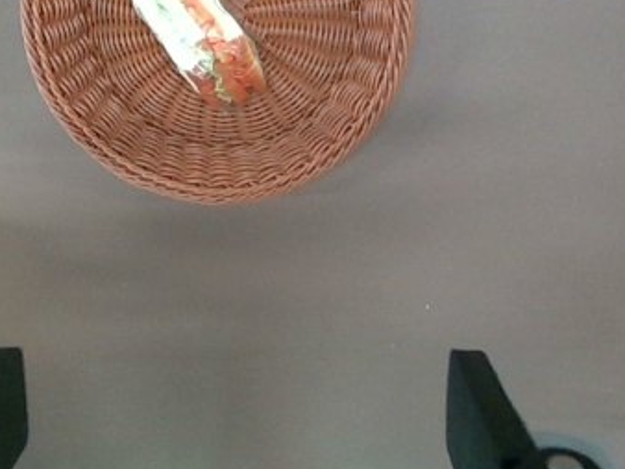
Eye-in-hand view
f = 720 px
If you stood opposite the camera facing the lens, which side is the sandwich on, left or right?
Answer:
right
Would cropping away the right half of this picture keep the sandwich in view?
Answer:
yes
